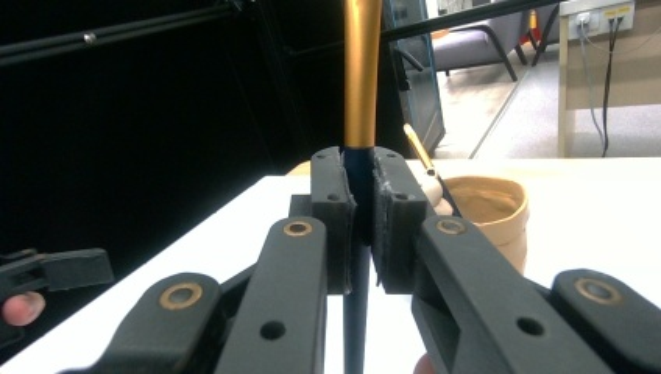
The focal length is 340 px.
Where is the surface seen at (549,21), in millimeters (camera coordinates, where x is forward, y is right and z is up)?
(3131, 2045, 1544)

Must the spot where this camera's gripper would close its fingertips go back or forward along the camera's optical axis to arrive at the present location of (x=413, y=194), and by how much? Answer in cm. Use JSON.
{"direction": "back", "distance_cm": 3.1}

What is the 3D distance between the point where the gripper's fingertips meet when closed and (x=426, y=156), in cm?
18.1

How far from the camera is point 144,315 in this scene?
5.3 cm

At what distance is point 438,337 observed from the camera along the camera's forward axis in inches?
2.82

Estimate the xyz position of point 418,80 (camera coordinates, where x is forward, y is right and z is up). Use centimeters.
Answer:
(175.1, 45.8, 55.1)

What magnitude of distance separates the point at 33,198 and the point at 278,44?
3.199 ft

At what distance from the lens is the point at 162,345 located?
48 mm

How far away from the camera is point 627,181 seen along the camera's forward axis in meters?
0.361

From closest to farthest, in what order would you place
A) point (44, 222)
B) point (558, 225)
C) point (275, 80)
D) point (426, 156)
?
point (426, 156) → point (558, 225) → point (44, 222) → point (275, 80)

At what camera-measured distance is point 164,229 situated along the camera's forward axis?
115.9 cm

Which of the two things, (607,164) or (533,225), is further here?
(607,164)

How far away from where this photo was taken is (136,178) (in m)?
1.073

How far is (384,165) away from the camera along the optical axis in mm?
97

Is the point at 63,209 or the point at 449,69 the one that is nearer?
the point at 63,209

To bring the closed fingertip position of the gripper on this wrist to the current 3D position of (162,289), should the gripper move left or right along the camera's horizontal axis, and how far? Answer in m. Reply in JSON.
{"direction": "left", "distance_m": 0.038}

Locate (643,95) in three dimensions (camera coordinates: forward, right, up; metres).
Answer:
(1.177, 1.094, 0.317)

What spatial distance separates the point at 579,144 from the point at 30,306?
2145 mm

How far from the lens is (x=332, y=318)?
0.285 m

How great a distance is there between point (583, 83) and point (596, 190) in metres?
1.212

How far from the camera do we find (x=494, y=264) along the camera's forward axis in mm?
62

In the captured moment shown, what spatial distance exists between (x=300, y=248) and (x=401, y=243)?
2.8cm

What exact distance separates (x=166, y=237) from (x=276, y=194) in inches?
32.19

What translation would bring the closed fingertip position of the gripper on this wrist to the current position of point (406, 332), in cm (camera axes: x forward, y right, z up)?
(14.1, 4.8, -10.3)

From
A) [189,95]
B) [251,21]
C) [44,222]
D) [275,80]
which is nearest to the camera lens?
[44,222]
